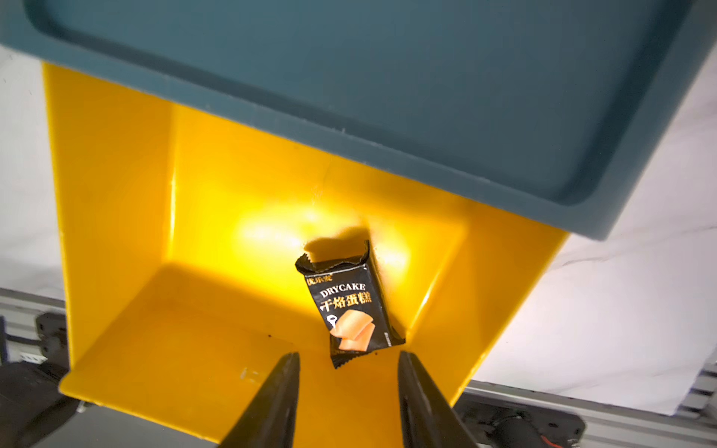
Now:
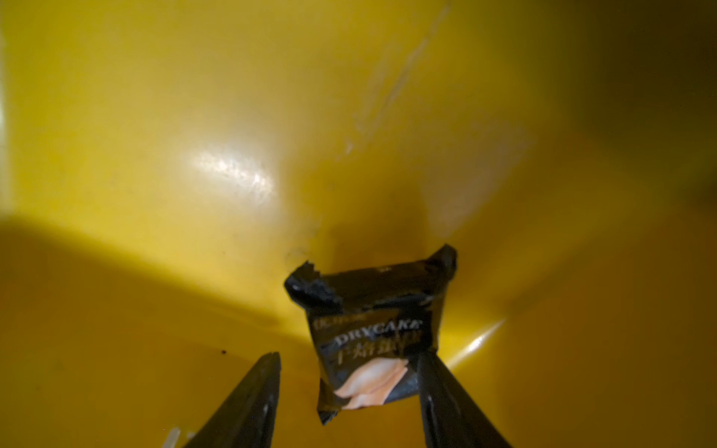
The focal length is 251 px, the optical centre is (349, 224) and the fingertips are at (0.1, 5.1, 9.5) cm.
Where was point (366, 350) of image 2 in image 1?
[340, 302]
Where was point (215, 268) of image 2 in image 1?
[261, 278]
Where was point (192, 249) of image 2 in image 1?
[252, 269]
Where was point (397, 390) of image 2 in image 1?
[373, 341]
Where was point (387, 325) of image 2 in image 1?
[346, 286]
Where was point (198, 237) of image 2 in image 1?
[255, 261]
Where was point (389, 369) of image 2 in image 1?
[360, 320]
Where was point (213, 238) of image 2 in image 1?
[263, 260]
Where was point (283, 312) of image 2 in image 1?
[297, 302]
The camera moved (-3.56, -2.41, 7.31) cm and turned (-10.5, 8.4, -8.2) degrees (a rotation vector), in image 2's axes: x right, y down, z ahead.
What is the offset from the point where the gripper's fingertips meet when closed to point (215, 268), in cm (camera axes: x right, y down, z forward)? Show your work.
In image 1: (261, 278)
Lens distortion: small
Corrected for the turn = (261, 278) rotated by (10.5, -8.4, 8.2) degrees = (215, 217)
Disparity in y = 217 - 268 = -51 px
Pixels from centre = 217 - 224 = -7 px
Depth = (focal length * move down - pixels from centre * move ahead) / disparity = (251 * (-2.41) - (-7) * 7.31) / (-51) = (-604.91 - (-51.17)) / (-51) = -553.74 / (-51) = 10.9 cm
Right of the camera = (x - centre x) * depth / focal length = (215 - 349) * 10.9 / 251 = -5.8 cm
Down from the camera = (y - centre y) * depth / focal length = (268 - 224) * 10.9 / 251 = 1.9 cm
Offset = (right, down, depth) - fingertips = (-5.8, 1.9, 10.9) - (0.1, 5.1, 9.5) = (-5.9, -3.2, 1.4) cm
Between the fingers? no
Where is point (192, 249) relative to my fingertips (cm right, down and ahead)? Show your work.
In image 1: (252, 269)
Lens distortion: small
Corrected for the turn = (252, 269) rotated by (10.5, -8.4, 8.2) degrees = (206, 206)
Disparity in y = 206 - 249 = -43 px
Pixels from centre = 206 - 224 = -18 px
Depth = (focal length * move down - pixels from centre * move ahead) / disparity = (251 * (-2.41) - (-18) * 7.31) / (-43) = (-604.91 - (-131.58)) / (-43) = -473.33 / (-43) = 11.0 cm
Right of the camera = (x - centre x) * depth / focal length = (192 - 349) * 11.0 / 251 = -6.9 cm
Down from the camera = (y - centre y) * depth / focal length = (249 - 224) * 11.0 / 251 = 1.1 cm
Offset = (right, down, depth) - fingertips = (-6.9, 1.1, 11.0) - (0.1, 5.1, 9.5) = (-7.0, -4.0, 1.5) cm
Between the fingers? no
